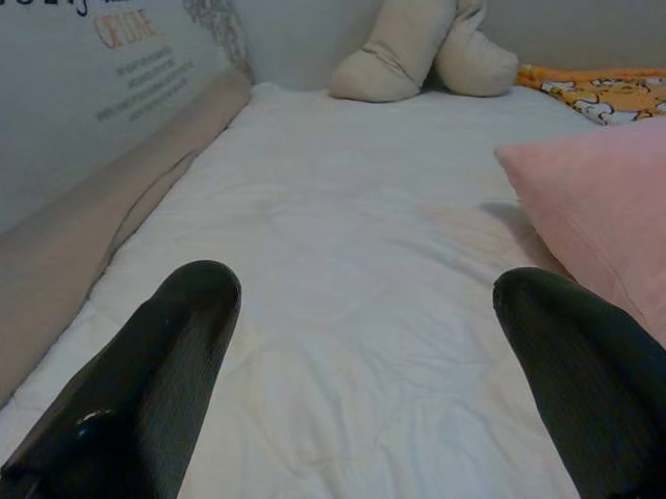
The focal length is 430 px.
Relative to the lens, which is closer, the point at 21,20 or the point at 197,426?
the point at 197,426

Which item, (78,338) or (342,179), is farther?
(342,179)

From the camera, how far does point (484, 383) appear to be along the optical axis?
0.346m

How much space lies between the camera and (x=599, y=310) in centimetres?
7.6

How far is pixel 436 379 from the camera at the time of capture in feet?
1.143

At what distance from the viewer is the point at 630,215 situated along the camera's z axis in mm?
371

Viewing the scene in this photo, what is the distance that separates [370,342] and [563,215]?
0.764 ft

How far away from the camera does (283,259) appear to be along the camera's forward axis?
49.9cm

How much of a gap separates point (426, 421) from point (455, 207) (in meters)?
0.363

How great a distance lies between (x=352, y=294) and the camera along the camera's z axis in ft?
1.446

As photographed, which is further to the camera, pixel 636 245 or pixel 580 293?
pixel 636 245

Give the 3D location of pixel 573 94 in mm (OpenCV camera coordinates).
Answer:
(610, -408, 1104)

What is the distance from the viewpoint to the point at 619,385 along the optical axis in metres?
0.064

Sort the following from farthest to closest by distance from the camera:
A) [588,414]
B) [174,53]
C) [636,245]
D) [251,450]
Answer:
[174,53] > [636,245] > [251,450] > [588,414]

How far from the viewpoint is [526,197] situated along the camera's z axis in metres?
0.487

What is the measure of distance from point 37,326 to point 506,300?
41.7 cm

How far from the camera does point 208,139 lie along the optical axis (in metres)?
0.855

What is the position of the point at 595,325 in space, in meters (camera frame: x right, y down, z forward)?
(0.044, 0.012, 0.072)

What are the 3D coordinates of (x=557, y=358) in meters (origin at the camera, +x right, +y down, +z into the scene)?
(0.041, 0.020, 0.080)

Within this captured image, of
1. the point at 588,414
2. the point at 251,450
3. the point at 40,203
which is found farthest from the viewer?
the point at 40,203

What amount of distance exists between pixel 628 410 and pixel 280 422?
0.285 m

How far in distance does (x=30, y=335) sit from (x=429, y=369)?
1.121ft
